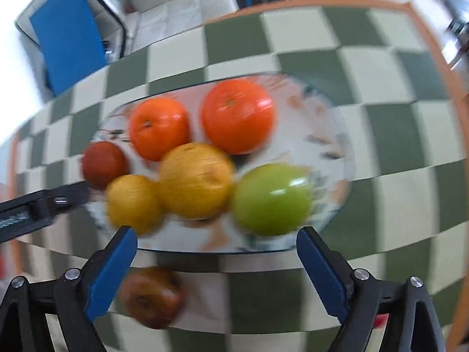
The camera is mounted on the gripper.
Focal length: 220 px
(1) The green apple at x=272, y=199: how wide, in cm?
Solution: Approx. 6.1 centimeters
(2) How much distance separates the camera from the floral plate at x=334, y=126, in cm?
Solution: Approx. 16.6 centimeters
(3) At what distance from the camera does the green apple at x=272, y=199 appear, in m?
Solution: Approx. 0.141 meters
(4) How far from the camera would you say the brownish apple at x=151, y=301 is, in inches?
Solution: Approx. 6.1 inches
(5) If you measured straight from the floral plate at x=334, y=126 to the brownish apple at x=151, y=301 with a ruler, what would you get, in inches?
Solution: Approx. 8.6 inches
